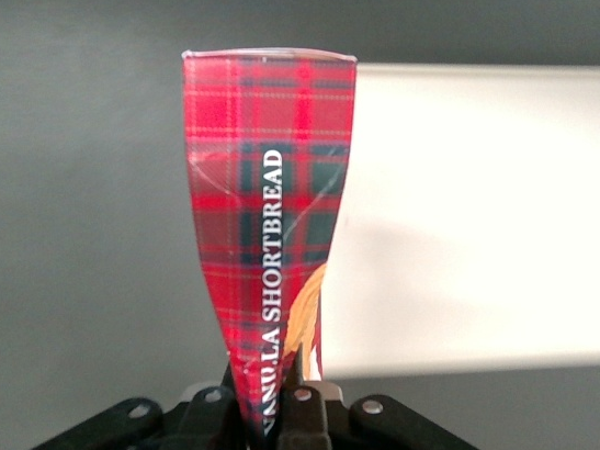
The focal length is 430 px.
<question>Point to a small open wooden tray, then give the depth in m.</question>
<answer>not in view</answer>
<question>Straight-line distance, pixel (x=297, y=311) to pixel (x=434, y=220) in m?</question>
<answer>~0.294 m</answer>
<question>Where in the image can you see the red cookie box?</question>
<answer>(x=269, y=239)</answer>
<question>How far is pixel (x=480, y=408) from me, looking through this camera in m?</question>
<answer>~0.417 m</answer>
